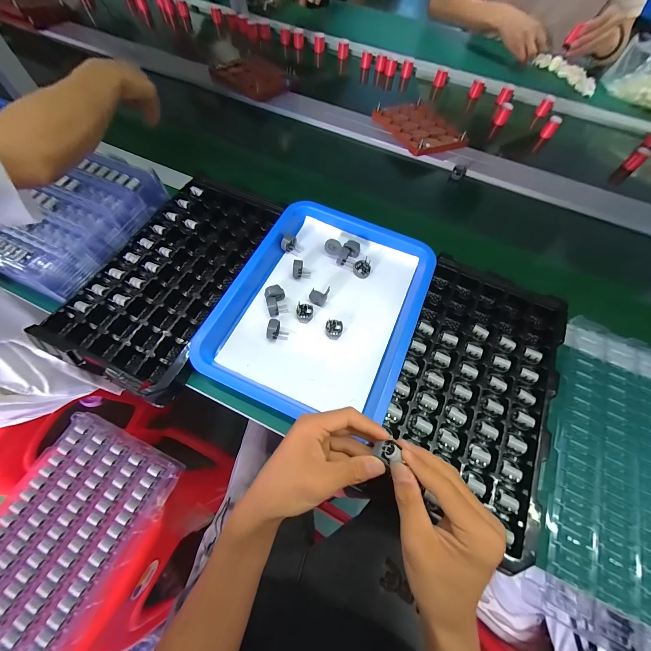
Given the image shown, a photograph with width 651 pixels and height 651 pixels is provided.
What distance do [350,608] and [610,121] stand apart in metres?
1.18

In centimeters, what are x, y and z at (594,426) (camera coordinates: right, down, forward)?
(34.5, 13.0, 35.8)

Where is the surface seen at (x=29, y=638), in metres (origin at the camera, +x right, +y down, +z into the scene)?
(-0.434, 0.459, 0.408)

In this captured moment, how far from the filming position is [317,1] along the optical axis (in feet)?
2.62

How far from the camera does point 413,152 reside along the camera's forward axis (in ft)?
1.97

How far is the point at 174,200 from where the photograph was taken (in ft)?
1.58

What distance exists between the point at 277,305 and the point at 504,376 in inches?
13.04

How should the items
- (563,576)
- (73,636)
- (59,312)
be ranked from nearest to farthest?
(563,576) → (59,312) → (73,636)

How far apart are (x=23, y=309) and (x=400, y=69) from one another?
1.10 meters

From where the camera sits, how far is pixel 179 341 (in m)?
0.37

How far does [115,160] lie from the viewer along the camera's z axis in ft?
1.50

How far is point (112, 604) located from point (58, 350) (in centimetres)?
41.9

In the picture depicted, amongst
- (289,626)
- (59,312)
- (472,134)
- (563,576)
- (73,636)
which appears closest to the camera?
(563,576)

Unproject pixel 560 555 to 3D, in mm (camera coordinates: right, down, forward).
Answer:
(252, 246, 298)

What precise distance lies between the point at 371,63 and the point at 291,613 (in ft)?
4.01

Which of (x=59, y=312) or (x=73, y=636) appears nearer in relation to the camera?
(x=59, y=312)

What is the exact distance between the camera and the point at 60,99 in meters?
0.34

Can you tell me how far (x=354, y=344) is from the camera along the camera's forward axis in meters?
0.41

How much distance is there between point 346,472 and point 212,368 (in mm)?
224

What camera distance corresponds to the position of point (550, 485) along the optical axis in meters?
0.33

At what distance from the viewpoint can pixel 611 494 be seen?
1.069ft

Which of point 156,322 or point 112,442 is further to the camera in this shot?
point 112,442

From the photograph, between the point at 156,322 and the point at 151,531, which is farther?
the point at 151,531
